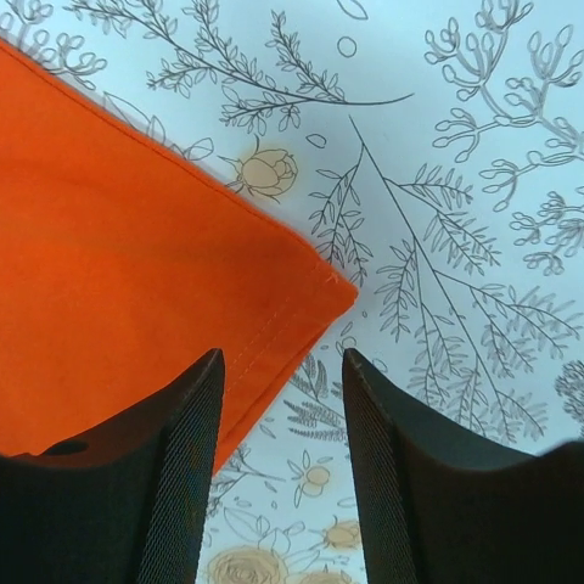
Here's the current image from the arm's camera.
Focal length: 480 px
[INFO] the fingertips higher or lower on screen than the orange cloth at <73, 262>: lower
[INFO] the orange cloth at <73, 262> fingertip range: 89 millimetres
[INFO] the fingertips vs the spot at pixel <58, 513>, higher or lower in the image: higher
